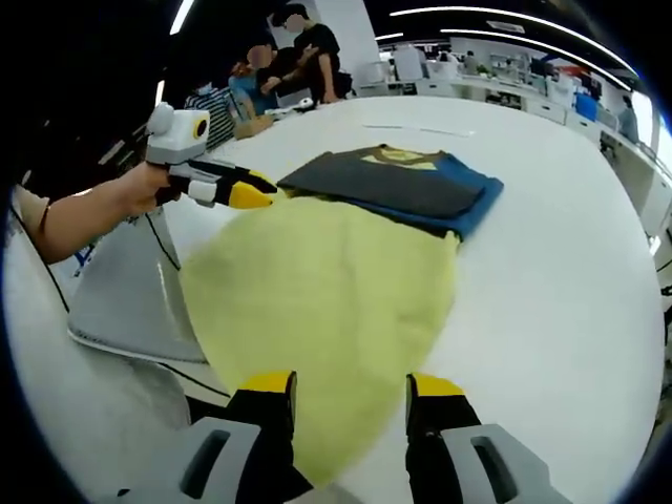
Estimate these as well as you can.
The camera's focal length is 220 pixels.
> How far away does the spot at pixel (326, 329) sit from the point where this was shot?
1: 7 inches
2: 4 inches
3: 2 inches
1
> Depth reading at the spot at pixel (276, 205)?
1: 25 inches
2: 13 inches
2
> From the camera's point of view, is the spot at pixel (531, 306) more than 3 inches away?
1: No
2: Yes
2
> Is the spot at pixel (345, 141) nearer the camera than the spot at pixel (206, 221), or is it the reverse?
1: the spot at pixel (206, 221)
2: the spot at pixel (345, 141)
1
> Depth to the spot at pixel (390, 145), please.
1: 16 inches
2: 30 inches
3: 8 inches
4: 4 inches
1
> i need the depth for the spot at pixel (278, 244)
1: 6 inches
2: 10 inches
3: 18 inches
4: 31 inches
2
